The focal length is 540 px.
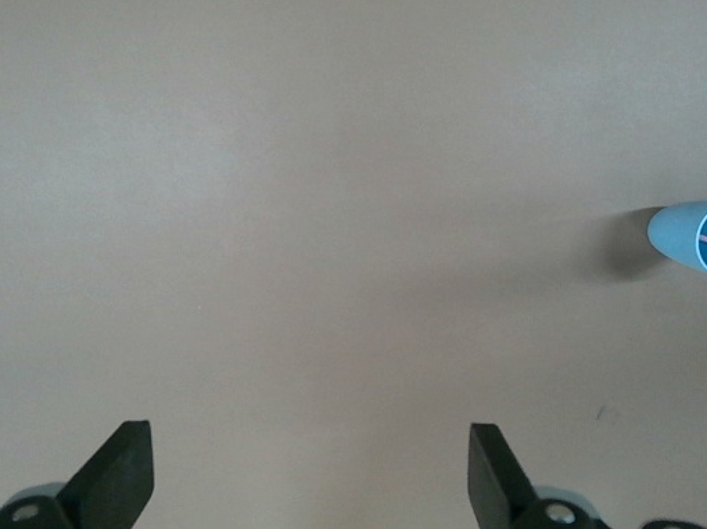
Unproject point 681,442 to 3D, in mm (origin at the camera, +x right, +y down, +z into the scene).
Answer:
(404, 219, 669)

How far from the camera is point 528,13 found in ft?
1.91

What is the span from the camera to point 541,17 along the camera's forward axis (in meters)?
0.58

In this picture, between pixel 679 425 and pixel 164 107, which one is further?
pixel 679 425

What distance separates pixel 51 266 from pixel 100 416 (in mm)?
187

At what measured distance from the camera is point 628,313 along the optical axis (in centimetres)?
64.1

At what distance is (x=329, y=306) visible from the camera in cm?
62.6

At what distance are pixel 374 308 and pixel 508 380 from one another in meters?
0.18

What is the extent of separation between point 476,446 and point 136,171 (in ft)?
1.80

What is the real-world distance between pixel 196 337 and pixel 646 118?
22.57 inches

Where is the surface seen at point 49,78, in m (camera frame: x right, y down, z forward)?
(-0.334, -0.205, 0.574)

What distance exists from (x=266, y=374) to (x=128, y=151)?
300 millimetres

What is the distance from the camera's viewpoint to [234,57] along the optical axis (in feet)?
1.90

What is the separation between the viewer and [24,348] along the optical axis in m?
0.62

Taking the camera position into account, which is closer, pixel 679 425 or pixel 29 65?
pixel 29 65

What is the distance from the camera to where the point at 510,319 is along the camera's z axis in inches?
25.05

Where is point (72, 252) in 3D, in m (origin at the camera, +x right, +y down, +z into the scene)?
(-0.321, -0.014, 0.605)

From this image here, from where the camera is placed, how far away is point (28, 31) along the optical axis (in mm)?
566

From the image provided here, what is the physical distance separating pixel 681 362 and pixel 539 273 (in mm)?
210

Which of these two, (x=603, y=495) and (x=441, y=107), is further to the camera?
(x=603, y=495)

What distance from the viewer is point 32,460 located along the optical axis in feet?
2.11
